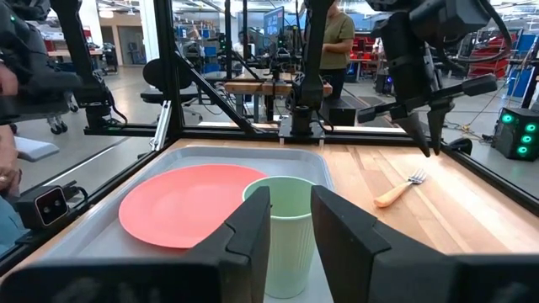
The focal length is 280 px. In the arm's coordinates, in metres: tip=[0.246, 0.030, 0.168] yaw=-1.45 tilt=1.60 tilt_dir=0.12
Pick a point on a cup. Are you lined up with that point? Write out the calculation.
Cup: pixel (290, 231)
Going straight down, the gripper lands: below the image
Error right in the image: about 0.010 m
Error up in the image: about 0.116 m
Image right, in the arm's axes = (cos(yaw), sin(yaw)) = (cos(-1.45), sin(-1.45)) = (0.121, -0.993)
Image up, in the arm's axes = (-sin(yaw), cos(yaw)) = (0.993, 0.121)
Move = error right * image right + error up * image up = 0.010 * (0.121, -0.993) + 0.116 * (0.993, 0.121) = (0.116, 0.004) m
Target = tip + move = (0.246, 0.030) + (0.116, 0.004) = (0.362, 0.034) m
Length of the move = sqrt(0.116^2 + 0.004^2) = 0.116 m
Lined up (within 0.02 m)? 0.116 >= 0.02, so no
